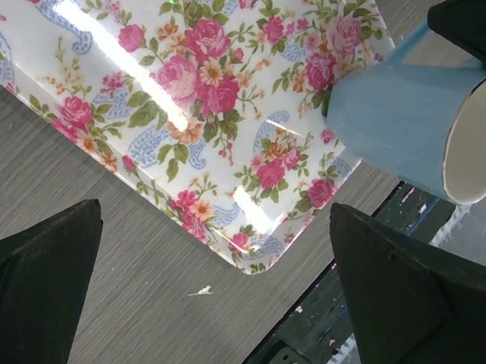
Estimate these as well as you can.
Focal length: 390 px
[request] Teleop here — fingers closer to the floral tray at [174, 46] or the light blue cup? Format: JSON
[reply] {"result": "floral tray"}
